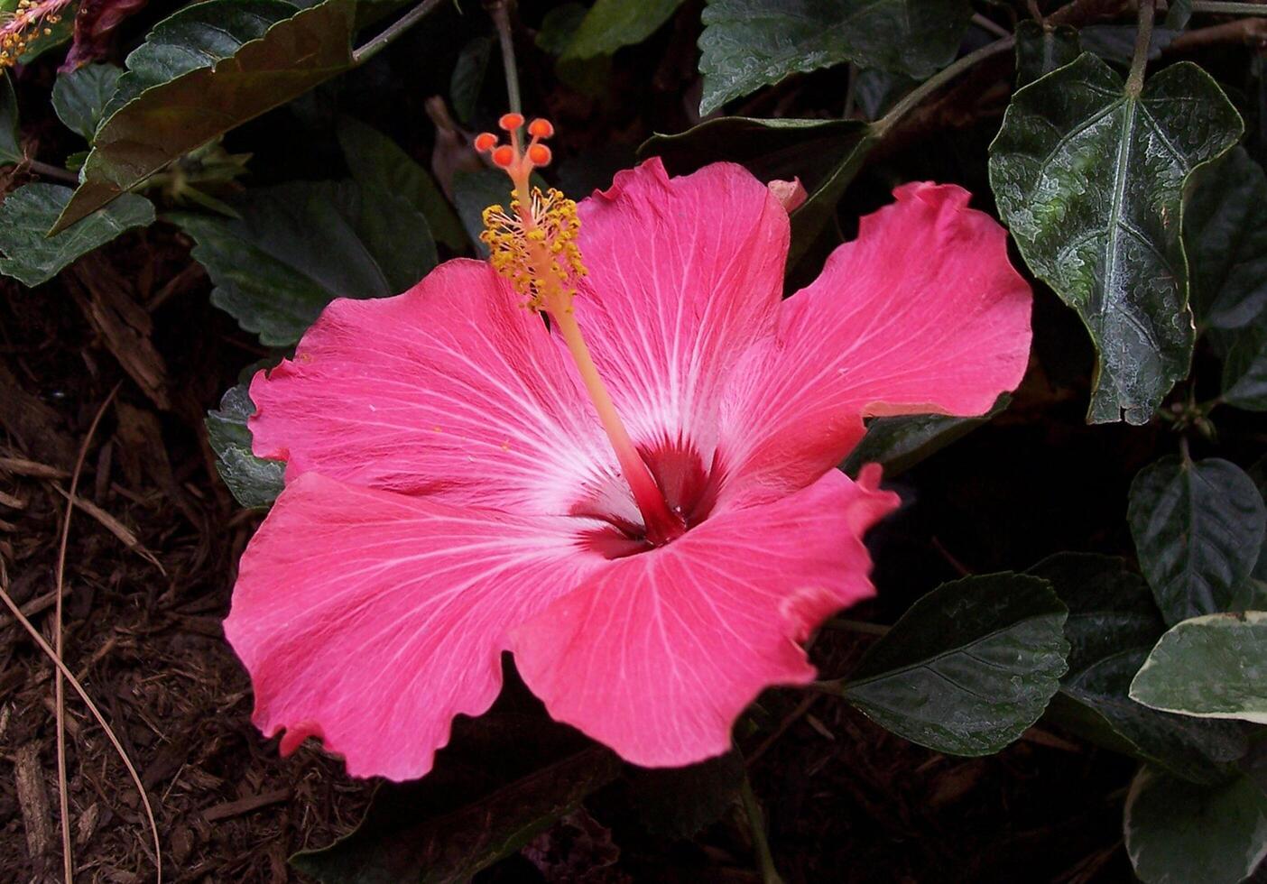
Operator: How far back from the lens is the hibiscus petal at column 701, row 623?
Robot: 25.9 cm
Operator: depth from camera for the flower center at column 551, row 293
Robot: 30.1 cm
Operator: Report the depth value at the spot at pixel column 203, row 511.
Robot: 38.3 cm
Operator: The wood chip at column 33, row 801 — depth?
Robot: 34.1 cm
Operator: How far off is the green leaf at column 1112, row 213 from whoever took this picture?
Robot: 31.1 cm
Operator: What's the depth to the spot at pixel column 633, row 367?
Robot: 31.9 cm
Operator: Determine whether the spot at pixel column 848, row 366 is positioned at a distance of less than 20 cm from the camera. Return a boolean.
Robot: false
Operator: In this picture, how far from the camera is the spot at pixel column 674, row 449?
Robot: 31.8 cm
